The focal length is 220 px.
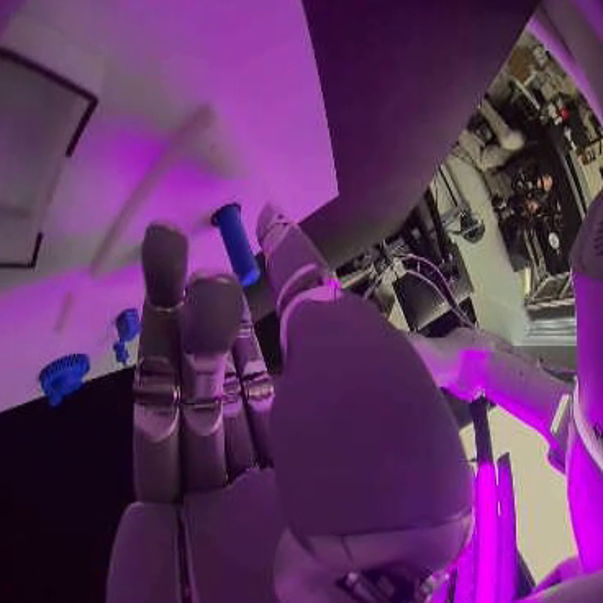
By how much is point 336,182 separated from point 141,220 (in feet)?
0.569

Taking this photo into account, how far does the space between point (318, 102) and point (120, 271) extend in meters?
0.151

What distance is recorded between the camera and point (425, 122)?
0.578 ft

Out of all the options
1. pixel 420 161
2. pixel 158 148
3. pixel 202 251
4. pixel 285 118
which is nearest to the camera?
pixel 158 148

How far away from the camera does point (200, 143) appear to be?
0.092 m

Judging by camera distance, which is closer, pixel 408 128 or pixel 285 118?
pixel 285 118

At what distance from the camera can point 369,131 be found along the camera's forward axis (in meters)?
0.161

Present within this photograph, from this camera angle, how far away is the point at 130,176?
0.254ft

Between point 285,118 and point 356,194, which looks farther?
point 356,194

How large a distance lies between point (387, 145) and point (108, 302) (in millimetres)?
269

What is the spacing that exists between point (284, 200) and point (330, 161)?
47 millimetres

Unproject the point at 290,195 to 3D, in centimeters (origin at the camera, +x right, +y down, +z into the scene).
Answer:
(-0.9, -7.4, 18.6)

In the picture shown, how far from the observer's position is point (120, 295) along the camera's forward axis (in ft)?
0.454

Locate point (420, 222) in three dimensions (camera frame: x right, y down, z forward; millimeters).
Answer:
(314, -176, 530)

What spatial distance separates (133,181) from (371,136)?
17.4 centimetres

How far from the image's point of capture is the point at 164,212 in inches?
4.29

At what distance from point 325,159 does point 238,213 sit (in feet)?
0.261

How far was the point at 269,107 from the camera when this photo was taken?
0.325 feet

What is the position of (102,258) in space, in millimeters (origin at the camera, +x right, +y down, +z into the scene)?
(-117, -25, 98)

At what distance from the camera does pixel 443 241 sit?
0.554 meters

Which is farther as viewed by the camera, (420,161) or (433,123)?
(420,161)

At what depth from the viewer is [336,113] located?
127mm

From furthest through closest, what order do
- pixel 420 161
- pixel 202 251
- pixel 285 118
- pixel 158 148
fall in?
pixel 420 161 → pixel 202 251 → pixel 285 118 → pixel 158 148
